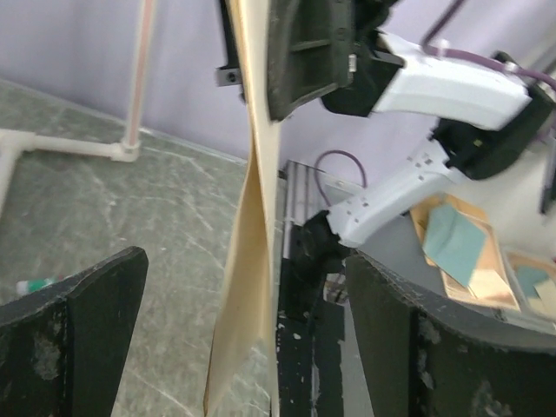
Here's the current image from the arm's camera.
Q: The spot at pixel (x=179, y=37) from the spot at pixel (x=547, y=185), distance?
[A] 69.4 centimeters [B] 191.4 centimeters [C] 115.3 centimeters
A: A
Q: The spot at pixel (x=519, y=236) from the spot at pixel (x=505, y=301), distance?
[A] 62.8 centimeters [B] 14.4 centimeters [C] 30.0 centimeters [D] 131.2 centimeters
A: A
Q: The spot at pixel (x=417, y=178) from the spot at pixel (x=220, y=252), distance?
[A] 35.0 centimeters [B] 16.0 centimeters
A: A
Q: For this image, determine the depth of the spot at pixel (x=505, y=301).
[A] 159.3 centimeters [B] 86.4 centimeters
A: B
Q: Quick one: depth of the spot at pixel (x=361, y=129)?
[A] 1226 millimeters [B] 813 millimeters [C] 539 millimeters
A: B
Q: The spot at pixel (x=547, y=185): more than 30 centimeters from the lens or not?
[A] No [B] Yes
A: B
